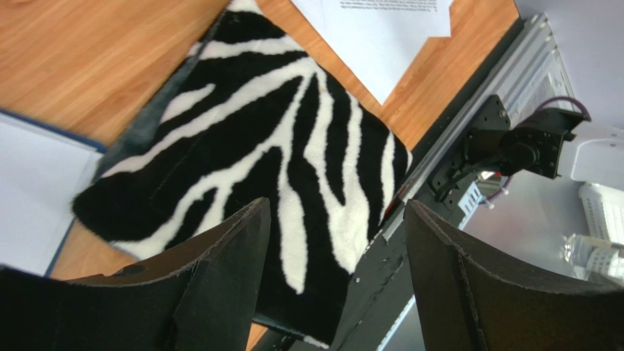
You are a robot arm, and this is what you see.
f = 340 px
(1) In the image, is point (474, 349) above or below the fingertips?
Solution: Below.
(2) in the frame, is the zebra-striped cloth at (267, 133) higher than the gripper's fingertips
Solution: Yes.
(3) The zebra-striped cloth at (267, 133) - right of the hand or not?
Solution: No.
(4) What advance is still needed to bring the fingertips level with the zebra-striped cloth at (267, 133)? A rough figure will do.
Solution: ~0.13 metres.
